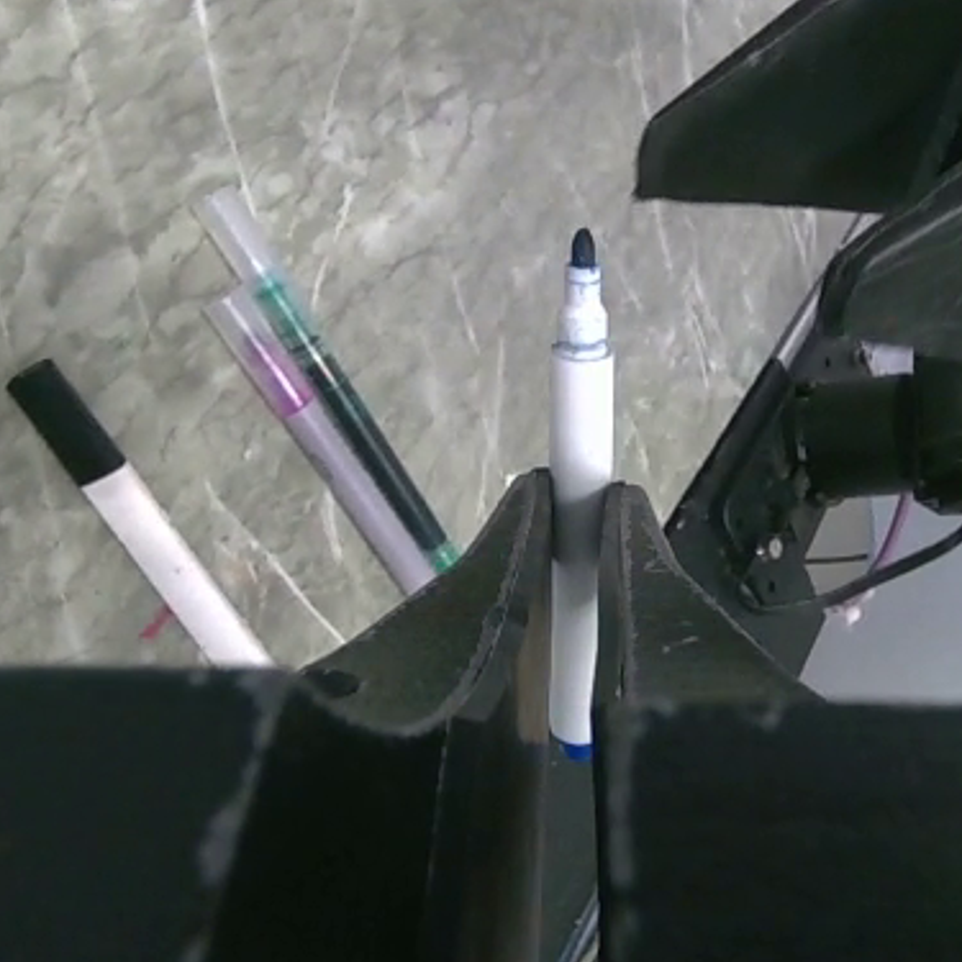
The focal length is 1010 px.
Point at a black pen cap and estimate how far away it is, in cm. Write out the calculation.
Pixel: (42, 388)
Endpoints: (26, 370), (104, 476)
Apparent span = √((104 - 26)² + (476 - 370)²) = 132 px
Real span ≈ 3.0 cm
Depth = focal length × real span / apparent span = 1010 × 3.0 / 132 = 23.0 cm
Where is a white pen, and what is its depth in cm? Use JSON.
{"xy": [583, 357], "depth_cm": 13.6}
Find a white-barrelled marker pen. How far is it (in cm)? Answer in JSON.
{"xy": [85, 452], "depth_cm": 24.2}
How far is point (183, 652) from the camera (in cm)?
26.3
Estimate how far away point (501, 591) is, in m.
0.10
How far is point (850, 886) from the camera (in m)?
0.03
